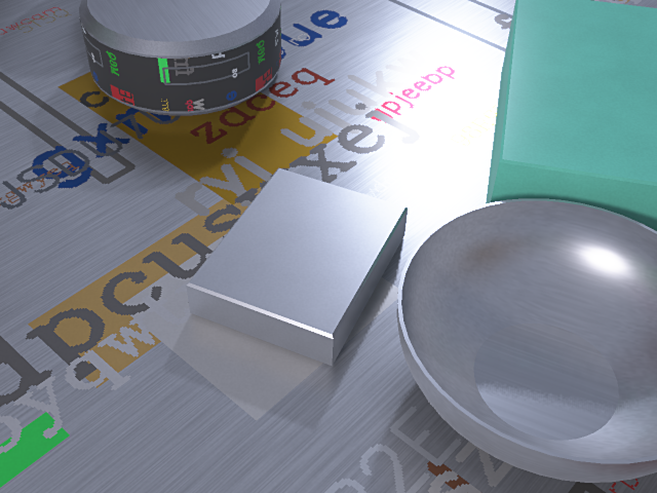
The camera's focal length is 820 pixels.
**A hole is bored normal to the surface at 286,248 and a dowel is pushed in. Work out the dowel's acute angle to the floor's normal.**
around 0 deg

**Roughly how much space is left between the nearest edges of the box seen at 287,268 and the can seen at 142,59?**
around 0.057 m

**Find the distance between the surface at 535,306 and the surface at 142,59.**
around 0.178 m

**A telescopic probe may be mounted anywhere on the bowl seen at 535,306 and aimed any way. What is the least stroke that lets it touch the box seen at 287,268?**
around 0.017 m

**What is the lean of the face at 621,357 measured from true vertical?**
around 62 deg

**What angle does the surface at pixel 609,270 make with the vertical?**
around 40 deg

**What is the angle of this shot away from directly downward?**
around 46 deg

